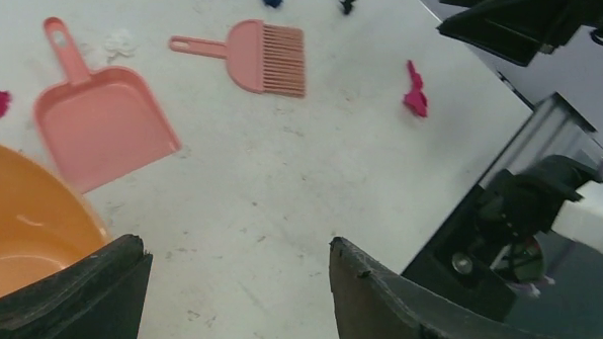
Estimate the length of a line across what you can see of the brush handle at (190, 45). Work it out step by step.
True size: about 8.1 cm
Opposite edges: (169, 42), (227, 51)
Size in the image = sqrt((227 - 169)^2 + (51 - 42)^2) = 59 px
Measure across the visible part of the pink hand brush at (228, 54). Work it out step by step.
True size: about 19.0 cm
Opposite edges: (171, 49), (303, 61)
Size in the image = sqrt((303 - 171)^2 + (61 - 49)^2) = 133 px
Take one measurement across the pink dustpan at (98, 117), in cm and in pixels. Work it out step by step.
True size: about 20.4 cm
Opposite edges: (46, 20), (128, 172)
Size in the image = sqrt((128 - 46)^2 + (172 - 20)^2) = 173 px
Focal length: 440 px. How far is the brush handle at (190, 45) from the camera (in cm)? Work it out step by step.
Distance = focal length * true size / size in the image = 440 * 8.1 / 59 = 60.4 cm
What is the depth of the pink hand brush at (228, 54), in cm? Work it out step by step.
Distance = focal length * true size / size in the image = 440 * 19.0 / 133 = 62.9 cm
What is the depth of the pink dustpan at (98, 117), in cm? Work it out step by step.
Distance = focal length * true size / size in the image = 440 * 20.4 / 173 = 51.9 cm
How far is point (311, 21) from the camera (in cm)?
67.1
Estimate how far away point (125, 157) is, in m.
0.531
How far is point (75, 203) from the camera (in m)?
0.274
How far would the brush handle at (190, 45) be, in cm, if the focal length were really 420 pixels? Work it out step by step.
Distance = focal length * true size / size in the image = 420 * 8.1 / 59 = 57.7 cm
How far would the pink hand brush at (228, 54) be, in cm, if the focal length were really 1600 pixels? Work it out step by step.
Distance = focal length * true size / size in the image = 1600 * 19.0 / 133 = 228.6 cm
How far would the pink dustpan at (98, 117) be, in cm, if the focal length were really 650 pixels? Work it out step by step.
Distance = focal length * true size / size in the image = 650 * 20.4 / 173 = 76.6 cm
